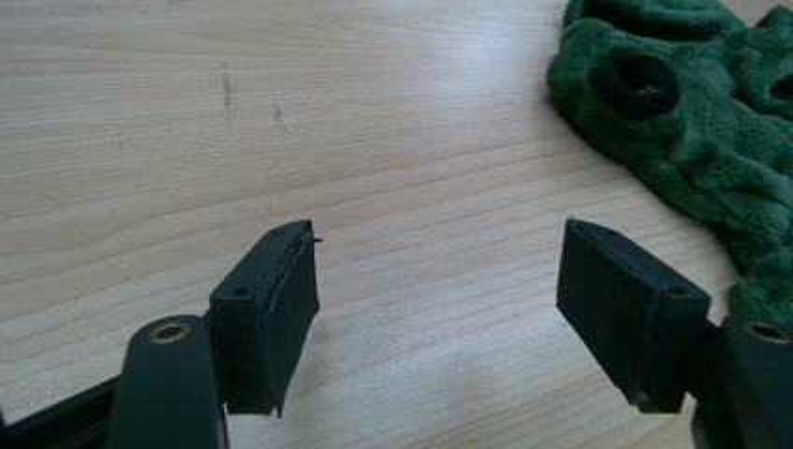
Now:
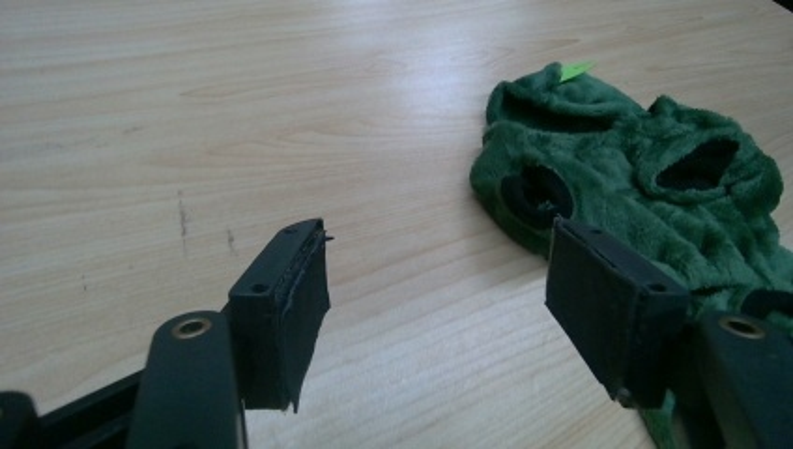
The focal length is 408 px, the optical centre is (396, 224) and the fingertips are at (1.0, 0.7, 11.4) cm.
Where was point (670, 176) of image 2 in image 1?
[787, 89]
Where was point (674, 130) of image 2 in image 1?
[792, 42]
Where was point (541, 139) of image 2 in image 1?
[631, 40]
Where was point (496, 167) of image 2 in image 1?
[579, 63]
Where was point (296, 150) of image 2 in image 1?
[352, 37]
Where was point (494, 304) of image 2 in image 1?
[569, 208]
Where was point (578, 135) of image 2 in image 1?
[673, 43]
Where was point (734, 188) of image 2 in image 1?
out of view
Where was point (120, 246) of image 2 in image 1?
[159, 108]
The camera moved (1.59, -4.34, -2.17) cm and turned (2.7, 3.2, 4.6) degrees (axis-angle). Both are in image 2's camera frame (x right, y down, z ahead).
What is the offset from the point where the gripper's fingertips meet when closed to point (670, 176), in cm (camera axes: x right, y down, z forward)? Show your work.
In image 1: (787, 89)
Lens distortion: small
Corrected for the turn = (787, 89) rotated by (-2.7, -3.2, -4.6) degrees = (730, 88)
Shift in y = 88 - 176 = -88 px
Pixels from centre = 88 - 224 = -136 px
Depth = (focal length · move down - pixels from centre · move ahead) / shift = (408 · (-4.34) - (-136) · (-2.17)) / (-88) = (-1770.72 - 295.12) / (-88) = -2065.84 / (-88) = 23.5 cm
Right of the camera ≈ 16.0 cm
Down from the camera ≈ -2.8 cm
Offset = (right, down, depth) - fingertips = (16.0, -2.8, 23.5) - (1.0, 0.7, 11.4) = (15.0, -3.5, 12.1) cm
Between the fingers? no
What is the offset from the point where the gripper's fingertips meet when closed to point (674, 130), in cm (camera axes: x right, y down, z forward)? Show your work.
In image 1: (792, 42)
Lens distortion: small
Corrected for the turn = (792, 42) rotated by (-2.7, -3.2, -4.6) degrees = (729, 45)
Shift in y = 45 - 130 = -85 px
Pixels from centre = 45 - 224 = -179 px
Depth = (focal length · move down - pixels from centre · move ahead) / shift = (408 · (-4.34) - (-179) · (-2.17)) / (-85) = (-1770.72 - 388.43) / (-85) = -2159.15 / (-85) = 25.4 cm
Right of the camera ≈ 17.5 cm
Down from the camera ≈ -6.0 cm
Offset = (right, down, depth) - fingertips = (17.5, -6.0, 25.4) - (1.0, 0.7, 11.4) = (16.5, -6.7, 14.0) cm
Between the fingers? no
